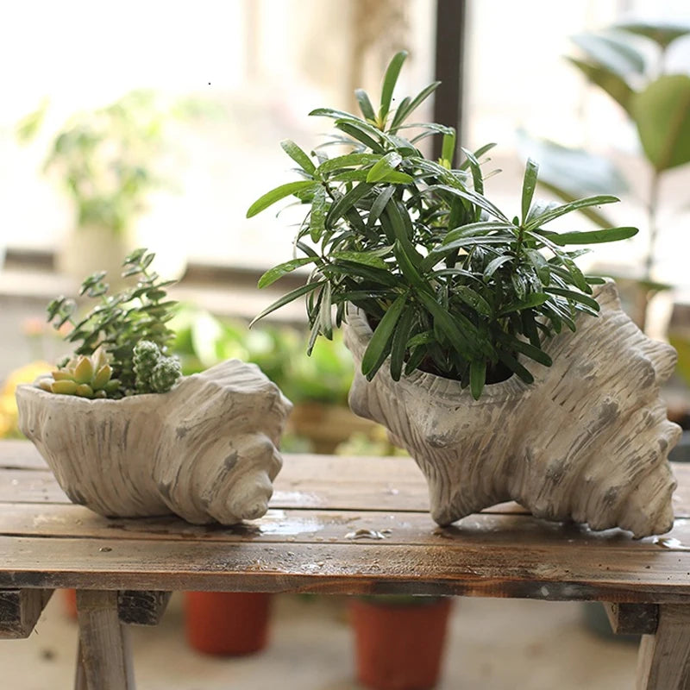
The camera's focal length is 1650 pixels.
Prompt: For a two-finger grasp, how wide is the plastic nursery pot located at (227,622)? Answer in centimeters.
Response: Approximately 10.4 centimeters

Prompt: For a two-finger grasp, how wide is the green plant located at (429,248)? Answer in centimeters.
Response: Approximately 27.0 centimeters

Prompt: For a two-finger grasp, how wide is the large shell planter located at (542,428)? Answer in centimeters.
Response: Approximately 27.3 centimeters

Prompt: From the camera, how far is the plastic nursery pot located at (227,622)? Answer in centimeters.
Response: Approximately 206.1 centimeters

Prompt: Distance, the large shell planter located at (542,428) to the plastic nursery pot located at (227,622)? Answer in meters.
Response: Approximately 0.803 meters

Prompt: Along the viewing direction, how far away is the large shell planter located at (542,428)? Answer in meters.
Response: Approximately 1.376 meters

